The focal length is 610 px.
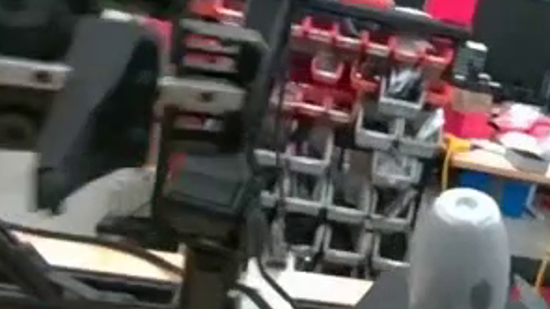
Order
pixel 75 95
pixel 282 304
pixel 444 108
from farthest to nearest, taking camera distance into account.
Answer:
pixel 444 108 → pixel 282 304 → pixel 75 95

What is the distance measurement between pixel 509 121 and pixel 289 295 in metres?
2.14

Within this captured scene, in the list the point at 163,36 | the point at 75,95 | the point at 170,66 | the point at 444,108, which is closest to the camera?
the point at 75,95

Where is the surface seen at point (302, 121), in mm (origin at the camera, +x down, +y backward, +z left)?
(-115, -2188, -109)

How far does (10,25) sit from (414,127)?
6.383 feet

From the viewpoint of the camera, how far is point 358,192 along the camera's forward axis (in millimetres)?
2190

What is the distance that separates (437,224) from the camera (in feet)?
0.22

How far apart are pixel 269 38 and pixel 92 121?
376 millimetres

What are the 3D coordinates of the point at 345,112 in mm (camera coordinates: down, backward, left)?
(-148, -2145, -259)

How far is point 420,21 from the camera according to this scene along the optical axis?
203.9 centimetres

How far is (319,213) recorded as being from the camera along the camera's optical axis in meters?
2.17

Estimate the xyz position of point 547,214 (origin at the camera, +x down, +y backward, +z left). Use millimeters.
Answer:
(458, -4305, -2074)

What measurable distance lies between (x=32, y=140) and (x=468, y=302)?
23.1 cm

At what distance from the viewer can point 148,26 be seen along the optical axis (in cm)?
23.1

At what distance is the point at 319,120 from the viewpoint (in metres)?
2.17

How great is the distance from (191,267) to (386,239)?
172.2 centimetres

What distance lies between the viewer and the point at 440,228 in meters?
0.07

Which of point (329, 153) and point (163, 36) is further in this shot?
point (329, 153)

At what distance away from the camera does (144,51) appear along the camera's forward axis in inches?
9.08

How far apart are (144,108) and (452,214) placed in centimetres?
19.0

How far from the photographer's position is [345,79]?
212.3cm

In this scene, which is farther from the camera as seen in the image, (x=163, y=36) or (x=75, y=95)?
(x=163, y=36)
